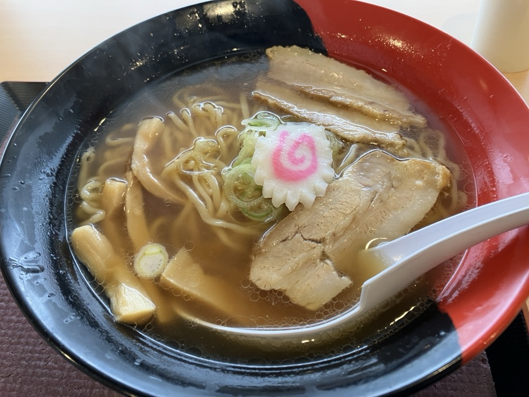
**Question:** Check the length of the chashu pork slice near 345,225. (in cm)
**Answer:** 8.8 cm

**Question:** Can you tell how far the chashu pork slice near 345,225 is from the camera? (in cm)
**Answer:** 21.0 cm

